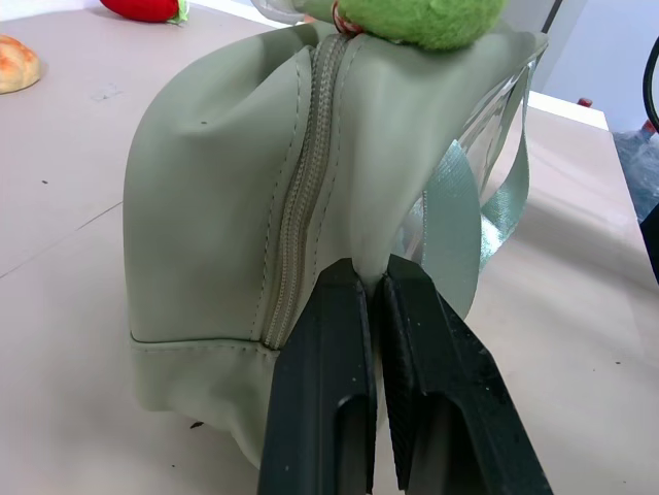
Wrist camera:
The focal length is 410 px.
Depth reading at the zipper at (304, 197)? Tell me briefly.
Depth: 10.4 centimetres.
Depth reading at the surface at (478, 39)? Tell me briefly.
Depth: 10.5 centimetres.
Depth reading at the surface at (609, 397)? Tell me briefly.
Depth: 23.1 centimetres.
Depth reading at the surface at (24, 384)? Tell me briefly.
Depth: 17.8 centimetres.
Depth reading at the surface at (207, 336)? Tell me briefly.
Depth: 11.8 centimetres.
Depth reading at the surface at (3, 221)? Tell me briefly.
Depth: 24.7 centimetres.
